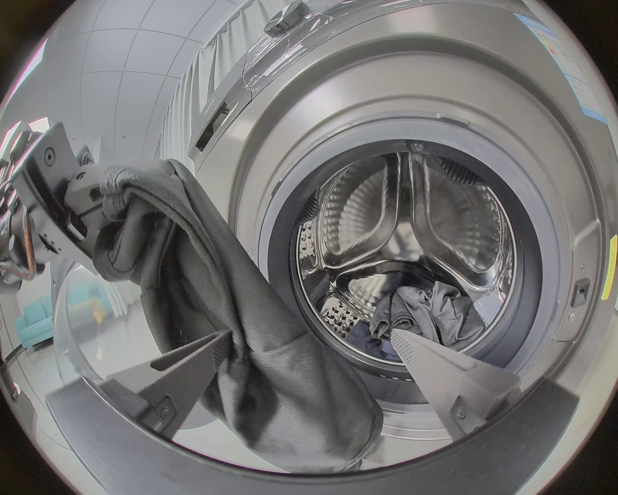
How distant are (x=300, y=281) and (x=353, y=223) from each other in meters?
0.241

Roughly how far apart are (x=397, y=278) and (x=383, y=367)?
9.40 inches

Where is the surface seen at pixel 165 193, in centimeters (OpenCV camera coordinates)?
(-7.0, -2.6, 6.3)

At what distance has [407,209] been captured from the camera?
13.52 inches

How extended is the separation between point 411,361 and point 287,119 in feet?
0.754

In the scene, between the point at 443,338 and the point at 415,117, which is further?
the point at 443,338

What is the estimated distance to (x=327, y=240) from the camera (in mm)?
508

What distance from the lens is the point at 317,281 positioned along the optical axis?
441 mm

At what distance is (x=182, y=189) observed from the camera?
7.6 centimetres

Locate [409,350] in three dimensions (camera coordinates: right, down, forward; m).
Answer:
(0.058, 0.060, 0.078)

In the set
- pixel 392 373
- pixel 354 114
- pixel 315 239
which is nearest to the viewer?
pixel 354 114

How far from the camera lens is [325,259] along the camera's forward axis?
518mm

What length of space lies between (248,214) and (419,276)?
397 mm

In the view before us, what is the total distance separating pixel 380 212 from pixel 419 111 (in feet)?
1.025

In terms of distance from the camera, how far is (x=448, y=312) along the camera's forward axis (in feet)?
0.738

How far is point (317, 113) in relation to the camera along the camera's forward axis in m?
0.132

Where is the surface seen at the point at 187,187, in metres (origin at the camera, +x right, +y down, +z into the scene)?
(-0.071, -0.035, 0.081)

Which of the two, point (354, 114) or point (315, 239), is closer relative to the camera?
point (354, 114)

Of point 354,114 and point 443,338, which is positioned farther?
point 443,338

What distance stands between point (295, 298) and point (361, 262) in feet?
0.791

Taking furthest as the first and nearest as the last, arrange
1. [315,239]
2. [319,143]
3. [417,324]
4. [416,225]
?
[315,239], [416,225], [417,324], [319,143]

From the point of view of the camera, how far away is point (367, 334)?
0.379m

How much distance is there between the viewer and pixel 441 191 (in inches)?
11.80
